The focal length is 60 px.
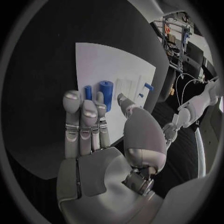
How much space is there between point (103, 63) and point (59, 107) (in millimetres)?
130

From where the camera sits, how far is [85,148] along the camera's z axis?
0.272 feet

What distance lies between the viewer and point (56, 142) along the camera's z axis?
0.496 feet

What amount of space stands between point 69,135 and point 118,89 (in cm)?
16.2

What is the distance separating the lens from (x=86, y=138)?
0.084 meters

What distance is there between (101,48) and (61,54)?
0.081 meters

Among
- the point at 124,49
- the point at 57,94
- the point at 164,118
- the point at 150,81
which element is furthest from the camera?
the point at 164,118

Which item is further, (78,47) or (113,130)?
(113,130)

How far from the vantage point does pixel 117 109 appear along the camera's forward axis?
0.766 ft

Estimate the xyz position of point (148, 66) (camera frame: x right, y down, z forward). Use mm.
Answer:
(170, -158, 218)

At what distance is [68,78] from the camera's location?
10.6 centimetres

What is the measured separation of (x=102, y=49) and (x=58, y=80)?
0.103 metres

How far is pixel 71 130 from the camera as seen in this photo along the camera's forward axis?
2.89 inches

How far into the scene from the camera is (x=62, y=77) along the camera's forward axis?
0.097m

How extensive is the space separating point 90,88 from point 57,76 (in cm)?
7.5

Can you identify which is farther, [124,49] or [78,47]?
[124,49]

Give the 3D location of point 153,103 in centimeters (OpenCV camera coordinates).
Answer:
(44.9, -6.6, 55.5)

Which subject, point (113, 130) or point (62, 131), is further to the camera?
point (113, 130)

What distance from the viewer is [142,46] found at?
0.498ft

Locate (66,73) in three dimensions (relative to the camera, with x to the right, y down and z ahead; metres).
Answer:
(-0.086, -0.061, 0.099)

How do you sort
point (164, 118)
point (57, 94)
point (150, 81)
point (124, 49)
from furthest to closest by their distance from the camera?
point (164, 118), point (150, 81), point (124, 49), point (57, 94)

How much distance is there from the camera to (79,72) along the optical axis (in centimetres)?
10.8

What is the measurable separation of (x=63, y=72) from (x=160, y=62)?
0.478 metres
